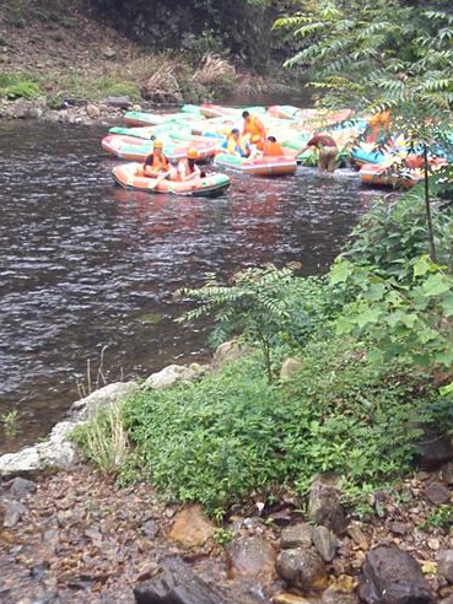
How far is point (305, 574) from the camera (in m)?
5.430
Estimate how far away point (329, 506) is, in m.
5.742
